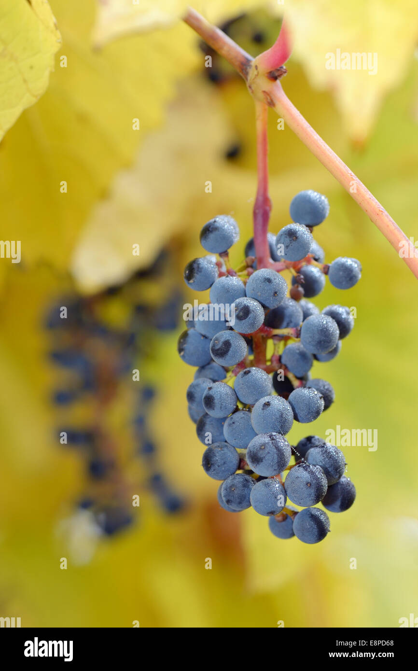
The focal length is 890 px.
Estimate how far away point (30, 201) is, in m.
0.381
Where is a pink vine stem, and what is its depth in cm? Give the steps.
Position in the image: (262, 188)
Edges: (261, 102), (262, 267)
Apparent size = √((262 - 261)² + (267 - 102)²) = 165 px
True size ≈ 4.8 cm
Depth = focal length × true size / apparent size = 890 × 4.8 / 165 = 25.9 cm
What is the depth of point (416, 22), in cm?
28.4
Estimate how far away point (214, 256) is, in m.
0.269
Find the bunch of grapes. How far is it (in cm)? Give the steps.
Position in the image: (269, 370)
Edges: (277, 537), (293, 199)
Apparent size = √((293 - 277)² + (537 - 199)²) = 338 px
True size ≈ 9.6 cm
Depth = focal length × true size / apparent size = 890 × 9.6 / 338 = 25.3 cm
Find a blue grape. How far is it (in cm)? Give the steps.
Position in the image: (268, 454)
Edges: (248, 464), (288, 443)
Apparent size = √((288 - 248)² + (464 - 443)²) = 45 px
True size ≈ 1.2 cm
Depth = focal length × true size / apparent size = 890 × 1.2 / 45 = 23.7 cm
